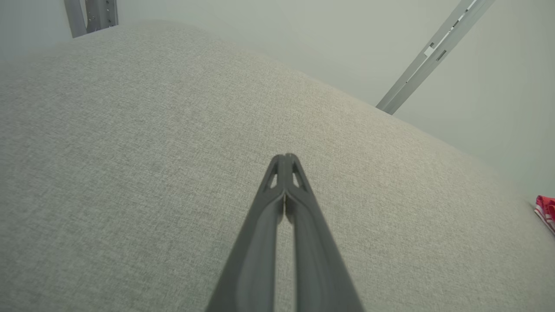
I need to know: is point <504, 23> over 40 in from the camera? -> no
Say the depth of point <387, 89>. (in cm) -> about 71.8 cm
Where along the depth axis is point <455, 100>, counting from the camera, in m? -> about 0.698 m
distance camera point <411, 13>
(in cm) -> about 57.0 cm
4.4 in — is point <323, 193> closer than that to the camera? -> no
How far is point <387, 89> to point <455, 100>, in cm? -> about 23.3 cm
